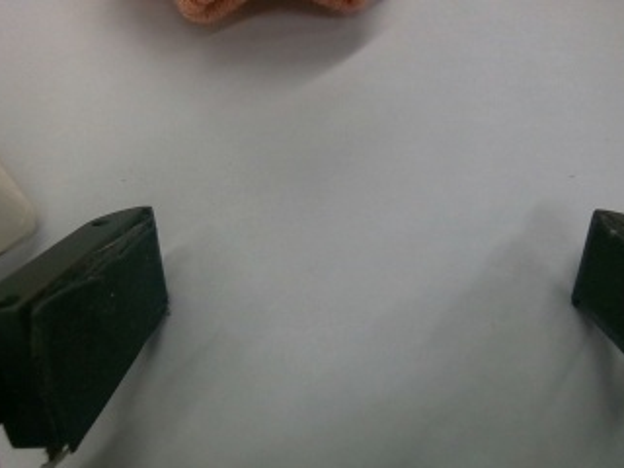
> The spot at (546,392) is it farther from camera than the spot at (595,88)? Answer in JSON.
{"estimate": false}
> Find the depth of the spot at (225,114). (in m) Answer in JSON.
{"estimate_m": 0.119}
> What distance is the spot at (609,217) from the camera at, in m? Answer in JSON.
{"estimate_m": 0.075}
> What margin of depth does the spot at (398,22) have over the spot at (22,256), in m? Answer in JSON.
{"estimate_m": 0.029}
